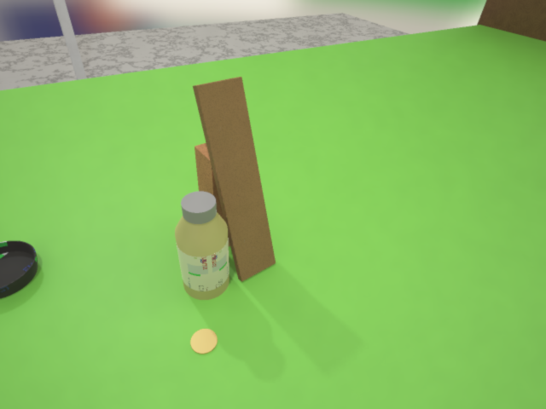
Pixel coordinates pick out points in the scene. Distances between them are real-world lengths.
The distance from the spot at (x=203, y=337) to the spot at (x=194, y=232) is 0.101 metres.
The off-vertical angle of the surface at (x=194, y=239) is 27 degrees.
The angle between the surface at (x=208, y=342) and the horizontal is 0 degrees.
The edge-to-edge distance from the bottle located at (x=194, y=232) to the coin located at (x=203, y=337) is 0.033 metres.
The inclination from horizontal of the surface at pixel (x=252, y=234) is 69 degrees.
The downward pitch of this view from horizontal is 40 degrees.
